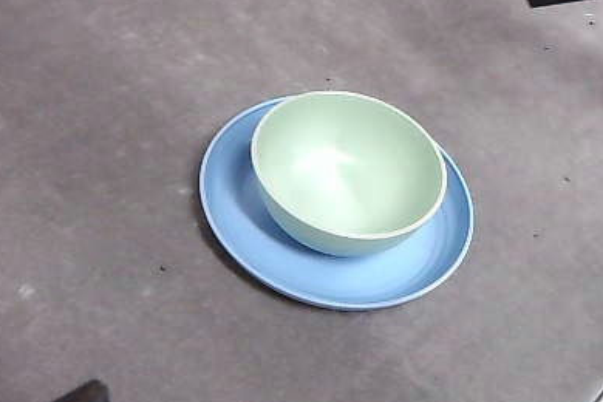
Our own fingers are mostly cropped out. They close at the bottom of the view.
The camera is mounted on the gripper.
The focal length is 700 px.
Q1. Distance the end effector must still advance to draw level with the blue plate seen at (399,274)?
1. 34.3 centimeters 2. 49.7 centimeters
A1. 1

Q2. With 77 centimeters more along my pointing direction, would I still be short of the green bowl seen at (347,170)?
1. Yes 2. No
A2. 2

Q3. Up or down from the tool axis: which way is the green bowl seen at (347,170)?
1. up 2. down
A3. 2

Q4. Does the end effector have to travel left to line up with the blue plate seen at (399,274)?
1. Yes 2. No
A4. 2

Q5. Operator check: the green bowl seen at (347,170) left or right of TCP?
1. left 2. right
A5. 1

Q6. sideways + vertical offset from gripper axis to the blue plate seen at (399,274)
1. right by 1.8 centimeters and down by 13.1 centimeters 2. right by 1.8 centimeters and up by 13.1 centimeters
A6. 1

